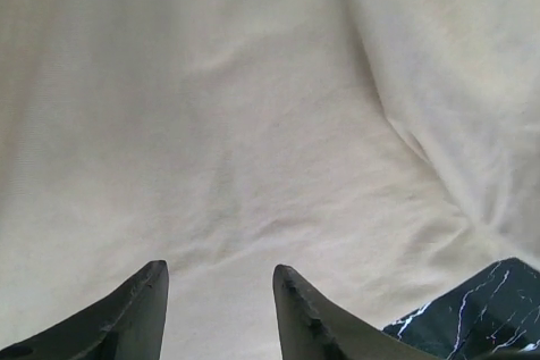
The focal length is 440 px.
**tool tip to the cloth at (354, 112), distance please
I need it in cm. Answer in a sentence.**
The separation between the fingertips and the cloth measures 11.5 cm.

